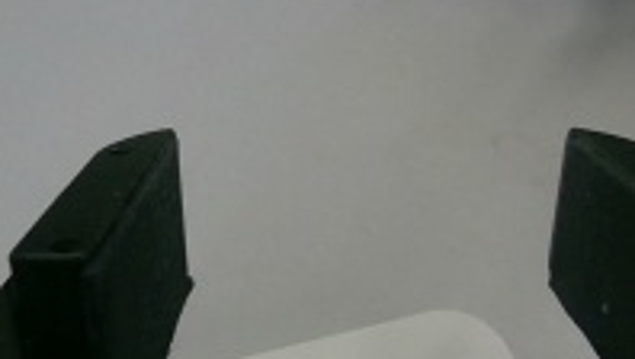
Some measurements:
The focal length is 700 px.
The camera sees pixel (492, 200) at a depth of 25.0 cm.
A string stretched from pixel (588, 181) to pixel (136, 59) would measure 23.6 cm.
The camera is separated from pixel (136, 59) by 30.1 cm.
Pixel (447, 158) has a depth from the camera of 26.4 cm.
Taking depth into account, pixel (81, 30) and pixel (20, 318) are 26.1 cm apart.
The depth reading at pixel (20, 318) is 7.6 cm.
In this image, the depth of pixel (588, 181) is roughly 10.2 cm.
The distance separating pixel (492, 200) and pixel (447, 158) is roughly 2.5 cm.
